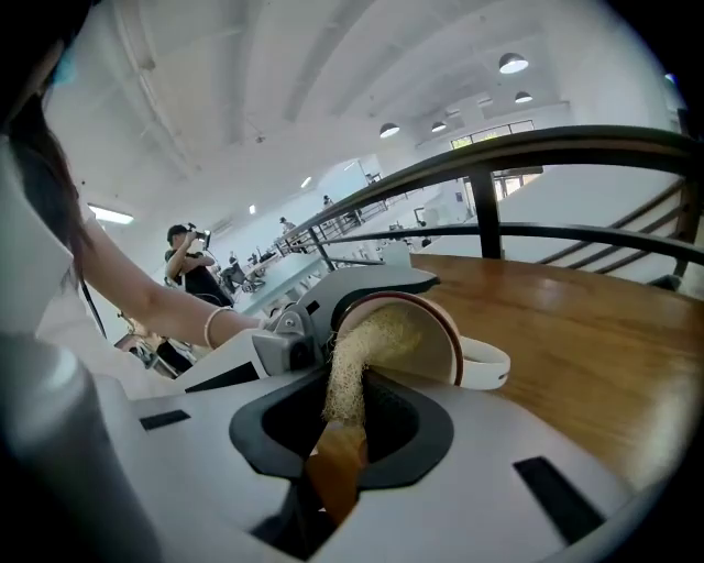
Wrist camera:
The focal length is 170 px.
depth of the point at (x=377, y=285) 0.123 m
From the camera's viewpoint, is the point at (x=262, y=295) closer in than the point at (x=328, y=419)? no
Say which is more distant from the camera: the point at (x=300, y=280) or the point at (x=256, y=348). the point at (x=300, y=280)
